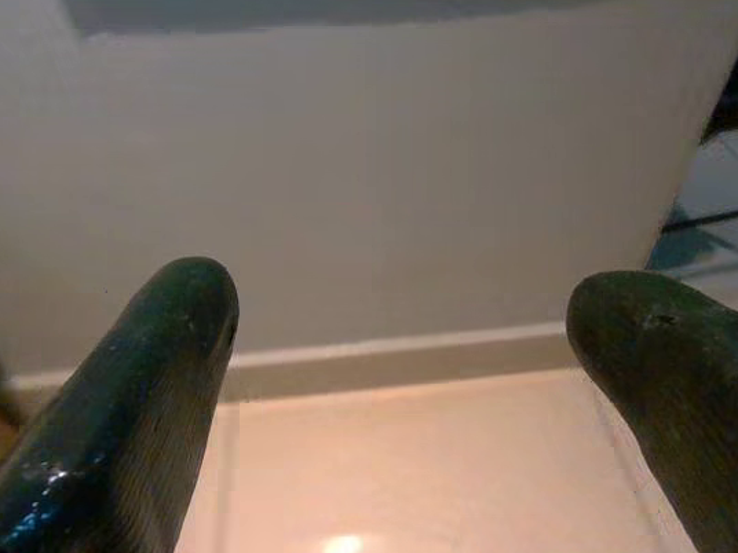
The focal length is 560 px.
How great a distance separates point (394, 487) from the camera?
789 mm

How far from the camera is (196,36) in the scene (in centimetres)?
48.3

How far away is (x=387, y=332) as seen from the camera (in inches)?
32.12

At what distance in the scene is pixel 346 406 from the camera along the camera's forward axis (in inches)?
33.86

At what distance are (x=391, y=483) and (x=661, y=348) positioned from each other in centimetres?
76.9

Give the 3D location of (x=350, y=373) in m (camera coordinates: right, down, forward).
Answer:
(-0.028, 0.148, 0.858)

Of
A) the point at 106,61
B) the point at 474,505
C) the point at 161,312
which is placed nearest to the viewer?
the point at 161,312

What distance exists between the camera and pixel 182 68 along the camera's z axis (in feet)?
1.65

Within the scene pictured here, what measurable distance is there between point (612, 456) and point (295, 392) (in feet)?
1.56

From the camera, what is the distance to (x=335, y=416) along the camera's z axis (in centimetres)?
85.0

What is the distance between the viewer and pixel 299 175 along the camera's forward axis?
1.984 ft

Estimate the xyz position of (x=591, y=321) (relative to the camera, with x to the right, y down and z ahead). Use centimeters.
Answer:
(3.8, 0.8, 9.6)

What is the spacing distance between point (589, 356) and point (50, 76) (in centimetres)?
55.2

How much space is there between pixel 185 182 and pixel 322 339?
317 mm

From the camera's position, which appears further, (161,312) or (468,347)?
(468,347)

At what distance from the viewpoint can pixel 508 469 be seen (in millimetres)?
802

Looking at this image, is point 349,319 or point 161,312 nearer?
point 161,312

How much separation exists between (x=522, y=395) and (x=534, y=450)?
8.7 centimetres

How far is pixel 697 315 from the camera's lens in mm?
75

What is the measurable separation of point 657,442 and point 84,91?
561mm

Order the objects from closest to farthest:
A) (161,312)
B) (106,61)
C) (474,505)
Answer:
(161,312)
(106,61)
(474,505)

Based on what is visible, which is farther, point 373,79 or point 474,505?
point 474,505

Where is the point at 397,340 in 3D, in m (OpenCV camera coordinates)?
(0.042, 0.094, 0.827)
